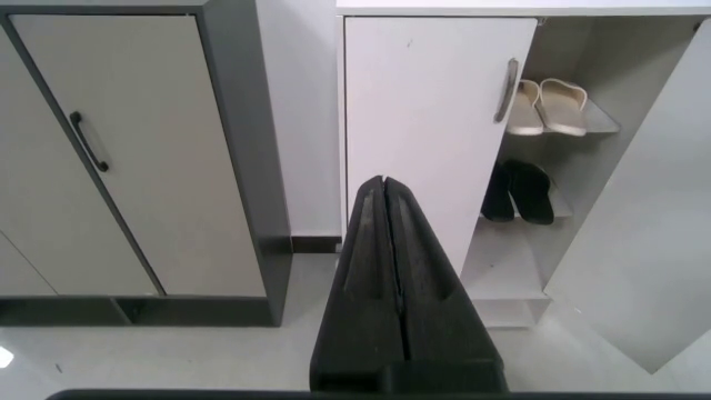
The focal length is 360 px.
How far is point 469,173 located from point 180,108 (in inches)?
18.46

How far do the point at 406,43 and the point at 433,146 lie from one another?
0.546ft

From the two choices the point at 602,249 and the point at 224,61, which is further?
the point at 602,249

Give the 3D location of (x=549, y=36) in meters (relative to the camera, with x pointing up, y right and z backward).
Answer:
(0.343, 0.393, -0.726)

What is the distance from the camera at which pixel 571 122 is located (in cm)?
62.0

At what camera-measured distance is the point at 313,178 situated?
3.101 feet

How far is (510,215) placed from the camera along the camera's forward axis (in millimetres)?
732

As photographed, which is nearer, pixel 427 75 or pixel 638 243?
pixel 427 75

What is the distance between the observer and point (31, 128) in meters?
0.553

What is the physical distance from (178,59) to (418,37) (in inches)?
12.81

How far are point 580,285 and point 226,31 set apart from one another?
2.720 feet

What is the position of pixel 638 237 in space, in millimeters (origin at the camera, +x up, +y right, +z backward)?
(-56, 509, -646)

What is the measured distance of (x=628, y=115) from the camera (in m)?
0.613

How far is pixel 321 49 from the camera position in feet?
2.433

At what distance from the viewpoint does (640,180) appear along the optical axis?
61.0 cm

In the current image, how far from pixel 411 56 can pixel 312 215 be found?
2.024 ft

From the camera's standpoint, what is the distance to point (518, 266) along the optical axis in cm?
90.6

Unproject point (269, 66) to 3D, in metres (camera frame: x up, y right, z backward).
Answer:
(0.295, -0.180, -0.764)

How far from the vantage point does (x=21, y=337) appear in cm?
90.4

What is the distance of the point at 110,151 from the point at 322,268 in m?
0.629

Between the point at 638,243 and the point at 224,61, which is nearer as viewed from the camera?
the point at 224,61
